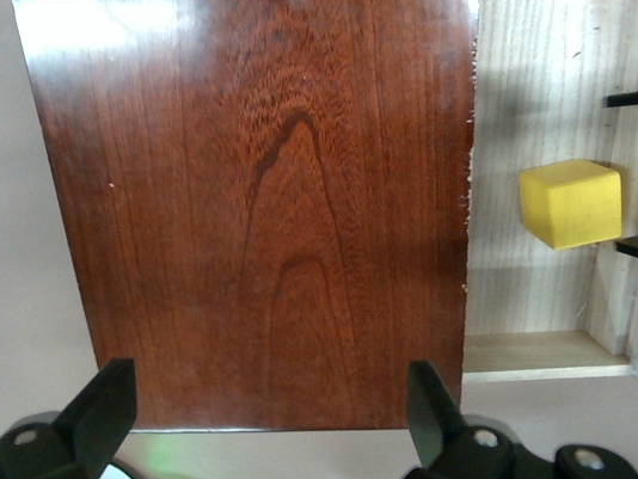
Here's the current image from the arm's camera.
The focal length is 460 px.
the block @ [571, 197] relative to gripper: Right 19.6 cm, up 5.7 cm, forward 15.6 cm
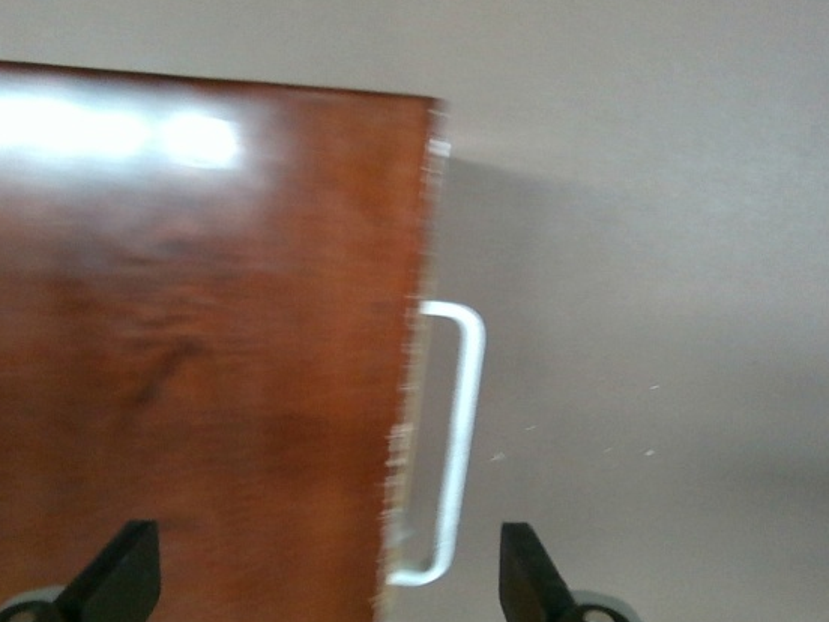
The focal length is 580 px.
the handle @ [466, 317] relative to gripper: Right 9.0 cm, up 4.8 cm, forward 30.2 cm
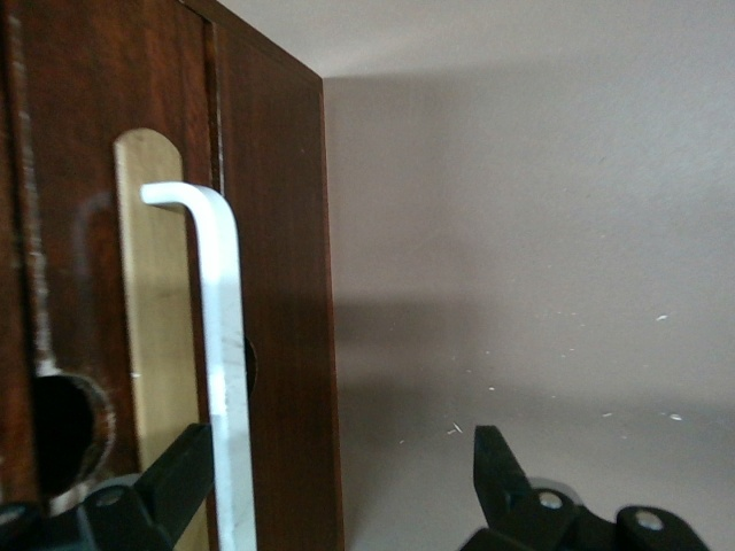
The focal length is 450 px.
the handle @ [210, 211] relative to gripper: Left 4.4 cm, up 8.6 cm, back 0.5 cm
